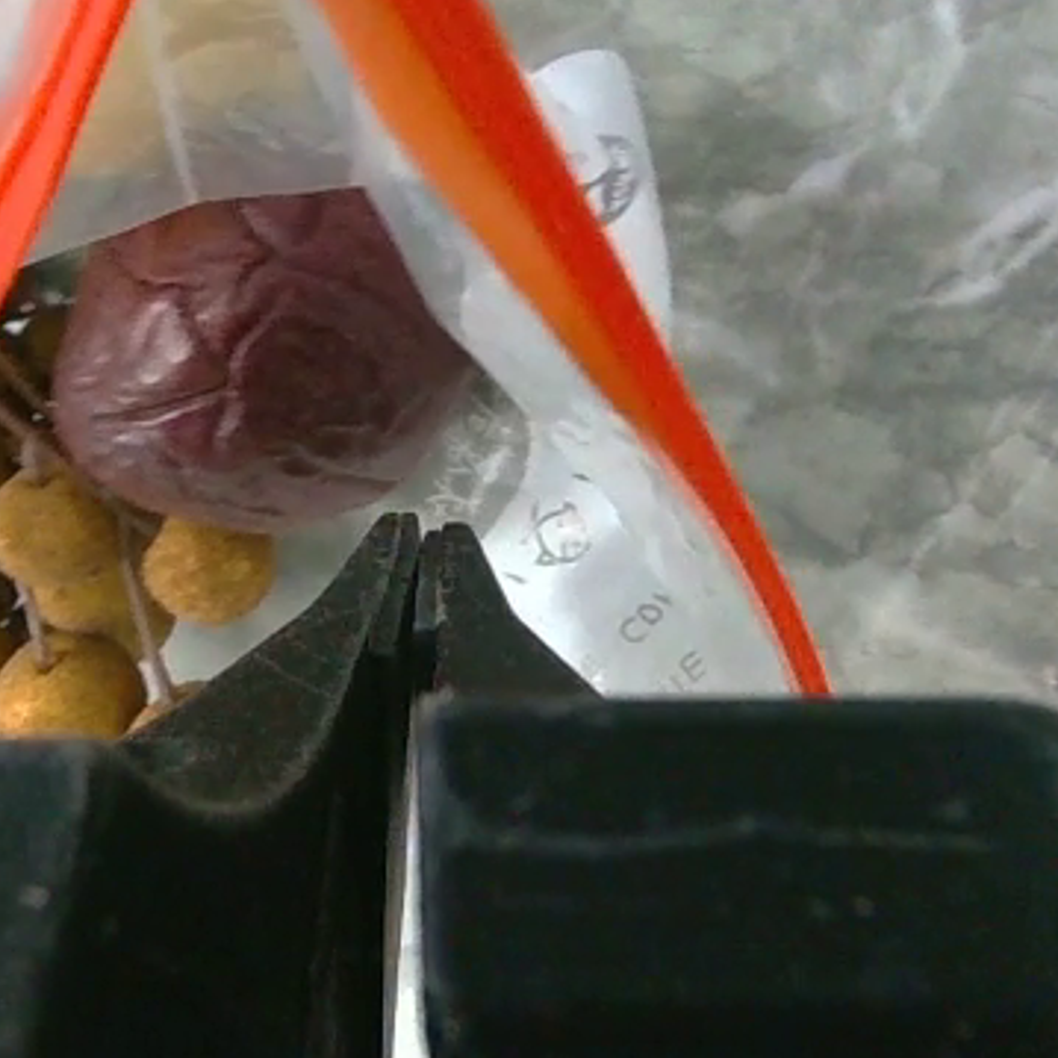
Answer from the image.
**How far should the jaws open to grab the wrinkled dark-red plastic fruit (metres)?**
Roughly 0.059m.

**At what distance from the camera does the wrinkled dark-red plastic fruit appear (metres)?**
That's 0.160m.

